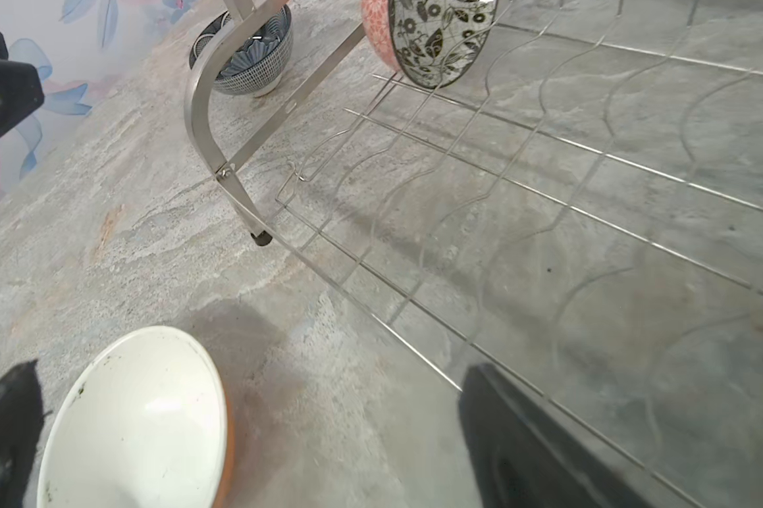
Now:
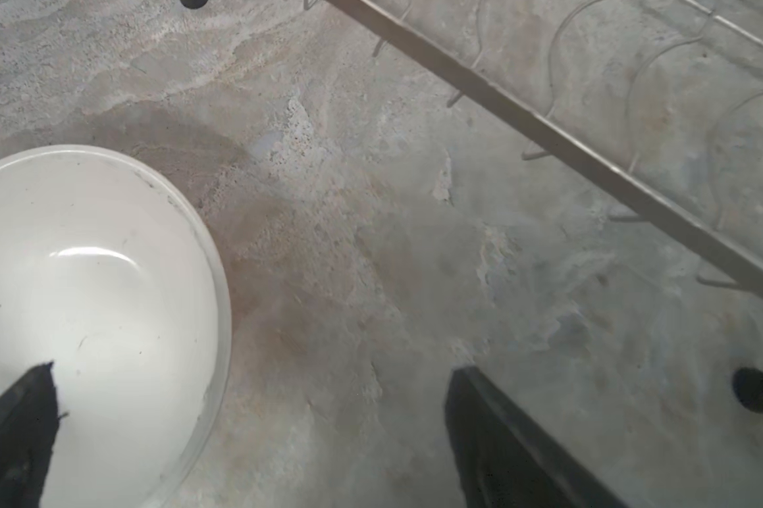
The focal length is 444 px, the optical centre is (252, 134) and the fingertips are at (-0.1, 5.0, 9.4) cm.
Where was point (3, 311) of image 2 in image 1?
[124, 444]
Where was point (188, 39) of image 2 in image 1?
[256, 254]
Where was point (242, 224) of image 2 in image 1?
[280, 393]
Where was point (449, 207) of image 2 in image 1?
[447, 385]
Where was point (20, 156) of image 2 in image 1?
[133, 332]
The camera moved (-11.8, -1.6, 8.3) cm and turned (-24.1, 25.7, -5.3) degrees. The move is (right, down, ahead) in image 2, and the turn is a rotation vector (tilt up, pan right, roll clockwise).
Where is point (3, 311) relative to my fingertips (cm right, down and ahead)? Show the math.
Match in image 1: (124, 444)
Lens distortion: small
Without the rotation = (124, 444) rotated by (24.1, -25.7, 5.3) degrees = (-114, 238)
Disparity in x = -114 − 3 = -117 px
Pixels from centre = -114 − 252 = -366 px
Depth = (focal length × move right − pixels from centre × move ahead) ÷ disparity = (444 × (-11.8) − (-366) × 8.3) ÷ (-117) = (-5239.2 − (-3037.8)) ÷ (-117) = -2201.4 ÷ (-117) = 18.8 cm
Right of the camera ≈ -10.5 cm
Down from the camera ≈ 7.0 cm
Offset = (right, down, depth) − fingertips = (-10.5, 7.0, 18.8) − (-0.1, 5.0, 9.4) = (-10.4, 2.0, 9.4) cm
Between the fingers? no
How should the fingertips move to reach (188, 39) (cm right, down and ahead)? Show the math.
Match in image 1: (256, 254)
Lens distortion: small
Without the rotation = (256, 254) rotated by (24.1, -25.7, 5.3) degrees = (39, 53)
Disparity in x = 39 − 188 = -149 px
Pixels from centre = 39 − 252 = -213 px
Depth = (focal length × move right − pixels from centre × move ahead) ÷ disparity = (444 × (-11.8) − (-213) × 8.3) ÷ (-149) = (-5239.2 − (-1767.9)) ÷ (-149) = -3471.3 ÷ (-149) = 23.3 cm
Right of the camera ≈ -3.4 cm
Down from the camera ≈ -4.7 cm
Offset = (right, down, depth) − fingertips = (-3.4, -4.7, 23.3) − (-0.1, 5.0, 9.4) = (-3.3, -9.7, 13.9) cm
Between the fingers? no
